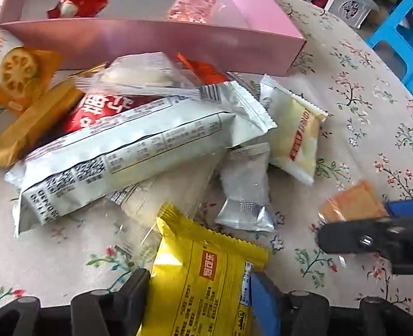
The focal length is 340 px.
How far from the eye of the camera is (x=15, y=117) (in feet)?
0.626

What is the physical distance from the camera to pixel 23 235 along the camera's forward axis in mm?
151

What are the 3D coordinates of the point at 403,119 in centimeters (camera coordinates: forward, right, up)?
(33.8, 22.7, 6.1)

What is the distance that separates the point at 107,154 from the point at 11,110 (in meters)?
0.092

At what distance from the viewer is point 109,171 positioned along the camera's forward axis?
15.1 cm

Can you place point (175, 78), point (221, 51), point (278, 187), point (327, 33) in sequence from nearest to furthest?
point (175, 78), point (278, 187), point (221, 51), point (327, 33)

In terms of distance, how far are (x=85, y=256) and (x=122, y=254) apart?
0.062 feet

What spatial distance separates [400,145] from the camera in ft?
1.011

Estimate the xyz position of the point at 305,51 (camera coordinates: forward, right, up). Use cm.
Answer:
(35.4, 11.2, 13.4)

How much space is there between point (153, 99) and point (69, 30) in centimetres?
9.2

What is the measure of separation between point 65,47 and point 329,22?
15.10 inches

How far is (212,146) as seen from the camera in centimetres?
16.6

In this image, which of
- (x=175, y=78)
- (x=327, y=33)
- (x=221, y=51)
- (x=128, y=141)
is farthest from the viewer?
(x=327, y=33)

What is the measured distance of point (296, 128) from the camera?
242 millimetres

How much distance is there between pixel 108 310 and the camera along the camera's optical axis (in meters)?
0.096

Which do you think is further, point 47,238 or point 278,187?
point 278,187

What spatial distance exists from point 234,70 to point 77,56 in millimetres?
132

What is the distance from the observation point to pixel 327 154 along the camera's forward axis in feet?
0.849

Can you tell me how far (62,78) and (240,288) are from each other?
0.610 ft

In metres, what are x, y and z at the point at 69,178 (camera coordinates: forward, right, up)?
(0.144, -0.062, -0.004)

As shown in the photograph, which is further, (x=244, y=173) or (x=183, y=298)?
(x=244, y=173)

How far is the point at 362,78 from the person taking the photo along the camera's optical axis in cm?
36.4

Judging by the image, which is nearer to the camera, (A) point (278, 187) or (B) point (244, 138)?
(B) point (244, 138)
